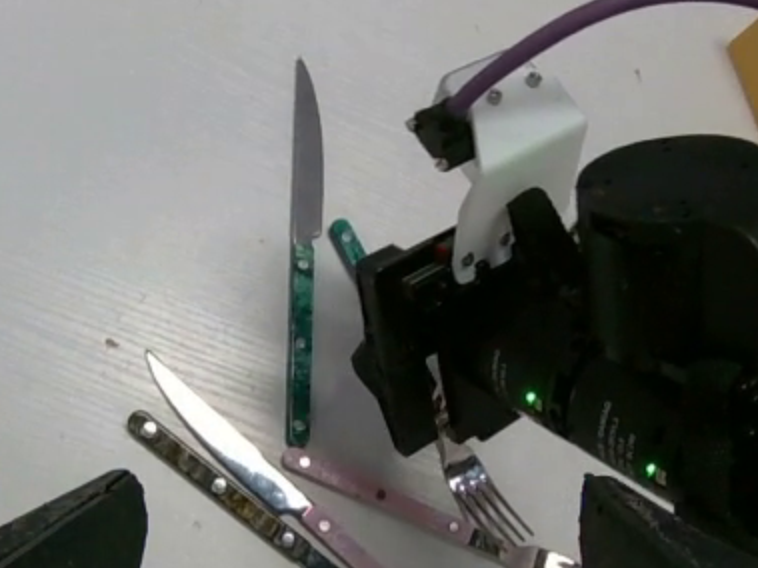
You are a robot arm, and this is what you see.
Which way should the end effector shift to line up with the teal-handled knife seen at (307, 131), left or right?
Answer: left
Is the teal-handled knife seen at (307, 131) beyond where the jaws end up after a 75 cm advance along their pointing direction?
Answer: No
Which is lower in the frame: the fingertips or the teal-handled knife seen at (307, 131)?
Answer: The fingertips
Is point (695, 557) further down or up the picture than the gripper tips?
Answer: Down
